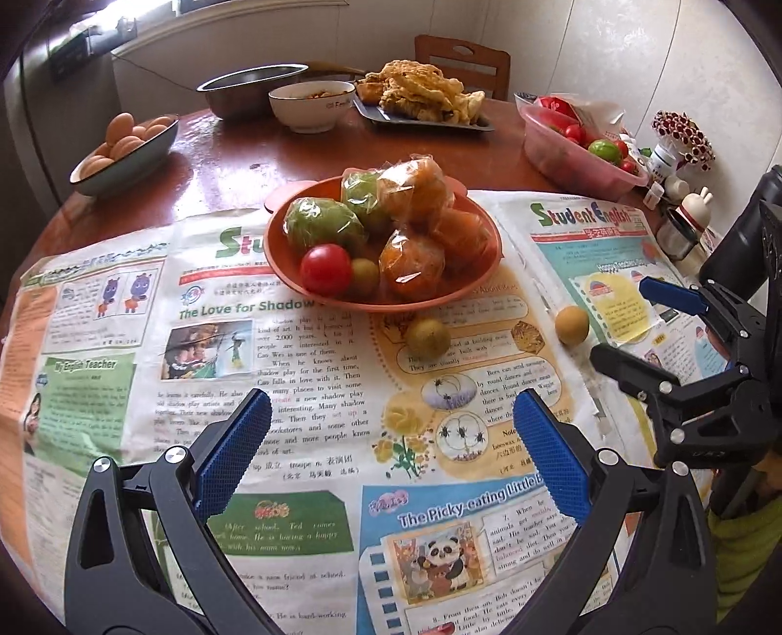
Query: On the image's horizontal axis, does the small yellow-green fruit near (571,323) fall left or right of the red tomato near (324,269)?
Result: right
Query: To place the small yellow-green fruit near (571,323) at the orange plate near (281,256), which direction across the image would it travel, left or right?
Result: left
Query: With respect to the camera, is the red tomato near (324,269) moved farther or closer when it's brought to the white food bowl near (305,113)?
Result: farther
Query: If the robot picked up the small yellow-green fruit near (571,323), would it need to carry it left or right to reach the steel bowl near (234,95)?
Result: left
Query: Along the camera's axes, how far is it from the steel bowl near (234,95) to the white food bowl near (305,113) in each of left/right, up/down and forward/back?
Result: right: 12.0 centimeters, down: 7.3 centimeters, back: 1.4 centimeters
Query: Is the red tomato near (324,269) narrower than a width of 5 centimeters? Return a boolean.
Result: true
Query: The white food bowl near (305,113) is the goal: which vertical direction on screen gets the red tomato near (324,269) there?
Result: up
